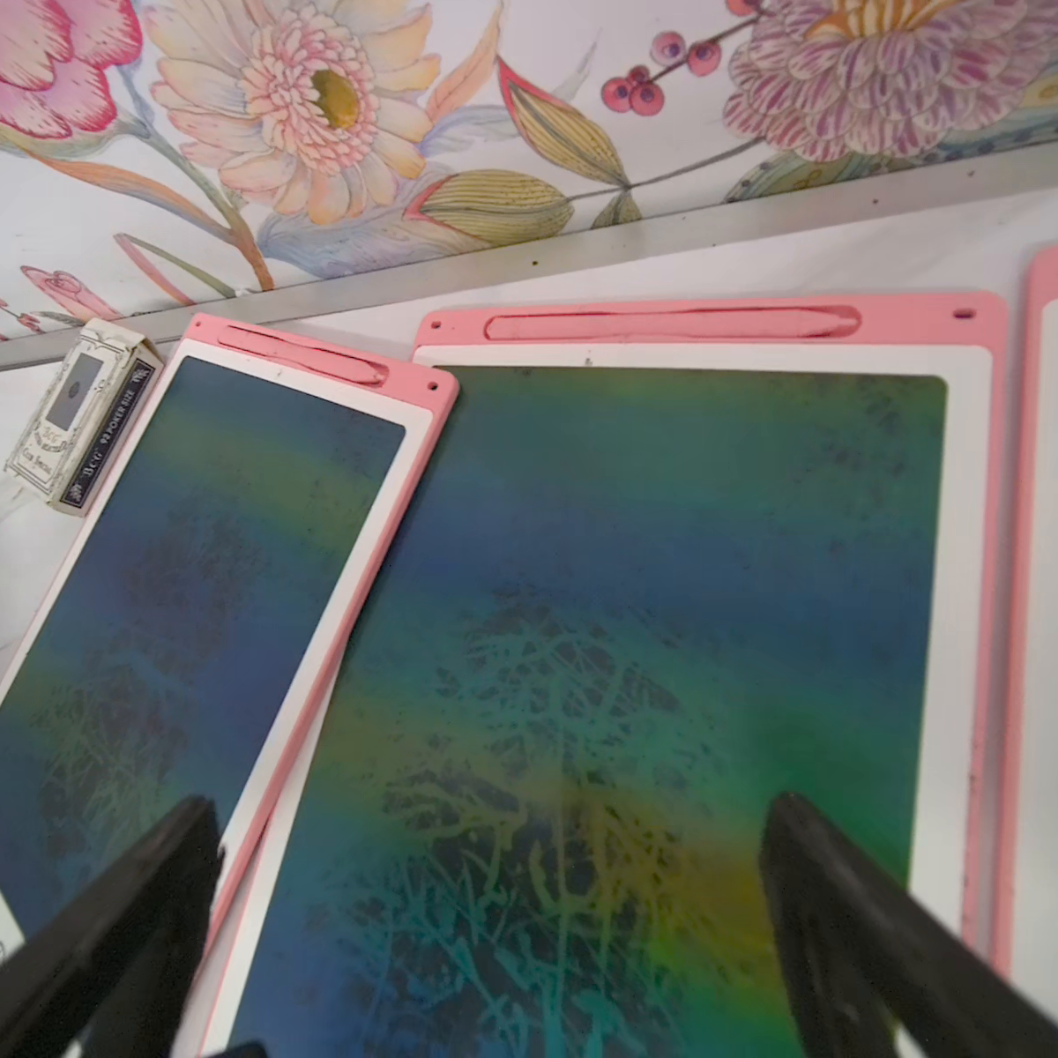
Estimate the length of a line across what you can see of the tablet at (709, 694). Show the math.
Real span ≈ 18.0 cm
Endpoints: (340, 675), (976, 708)
Apparent span = √((976 − 340)² + (708 − 675)²) = 637 px
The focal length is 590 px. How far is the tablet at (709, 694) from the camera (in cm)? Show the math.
Depth = focal length × real span ÷ apparent span = 590 × 18.0 ÷ 637 = 16.7 cm
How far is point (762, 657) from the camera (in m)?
0.156
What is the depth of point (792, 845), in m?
0.086
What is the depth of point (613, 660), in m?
0.172
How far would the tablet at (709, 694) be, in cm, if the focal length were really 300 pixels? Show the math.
Depth = focal length × real span ÷ apparent span = 300 × 18.0 ÷ 637 = 8.5 cm
